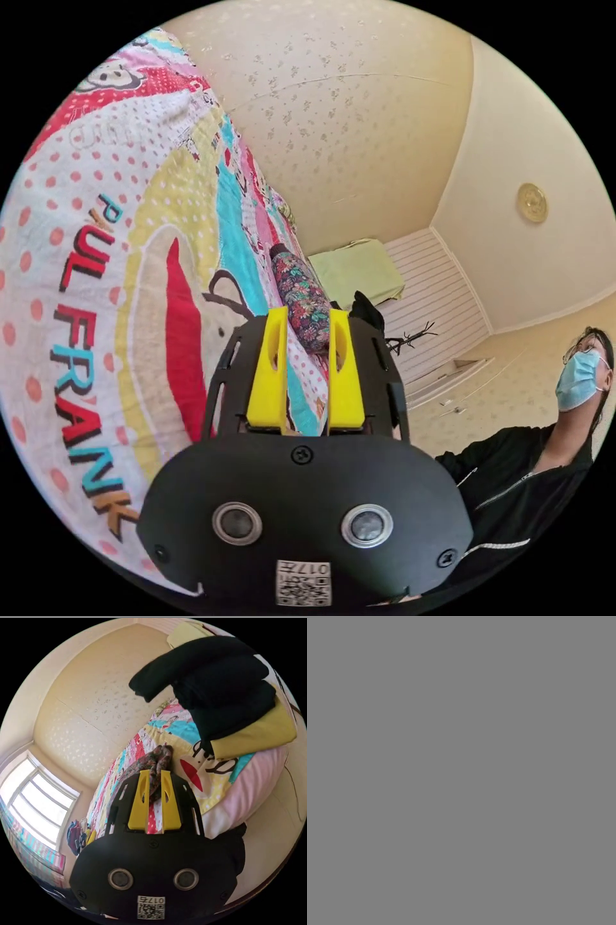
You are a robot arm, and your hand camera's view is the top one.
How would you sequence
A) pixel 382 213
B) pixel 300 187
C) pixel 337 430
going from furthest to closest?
pixel 382 213, pixel 300 187, pixel 337 430

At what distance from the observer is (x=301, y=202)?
4.837ft

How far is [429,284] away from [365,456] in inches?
110.72

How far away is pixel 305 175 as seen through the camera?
122.7 cm

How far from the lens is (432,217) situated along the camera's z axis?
7.024 ft

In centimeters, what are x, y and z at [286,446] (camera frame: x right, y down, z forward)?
(-0.8, 4.1, 4.8)

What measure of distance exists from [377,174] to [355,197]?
1.097ft

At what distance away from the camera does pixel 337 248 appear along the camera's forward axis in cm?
228.6

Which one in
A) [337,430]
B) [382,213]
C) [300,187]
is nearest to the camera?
[337,430]

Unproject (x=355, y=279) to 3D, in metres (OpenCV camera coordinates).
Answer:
(0.546, -0.440, 2.167)

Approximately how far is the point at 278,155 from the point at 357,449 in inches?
61.22

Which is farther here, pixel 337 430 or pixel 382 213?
pixel 382 213

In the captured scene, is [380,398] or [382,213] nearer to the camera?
[380,398]

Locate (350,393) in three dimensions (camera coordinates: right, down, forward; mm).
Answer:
(16, 32, 71)

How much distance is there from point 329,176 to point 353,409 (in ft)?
5.75

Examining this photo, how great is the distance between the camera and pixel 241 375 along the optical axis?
7.6 centimetres

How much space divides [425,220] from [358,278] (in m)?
1.48

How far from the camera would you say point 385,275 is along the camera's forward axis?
217.4 centimetres

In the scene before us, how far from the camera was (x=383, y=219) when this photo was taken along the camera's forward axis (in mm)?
2003

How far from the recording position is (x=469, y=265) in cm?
192.5

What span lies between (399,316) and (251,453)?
252.7 cm

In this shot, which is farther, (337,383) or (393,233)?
(393,233)

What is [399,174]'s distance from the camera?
1.39 meters
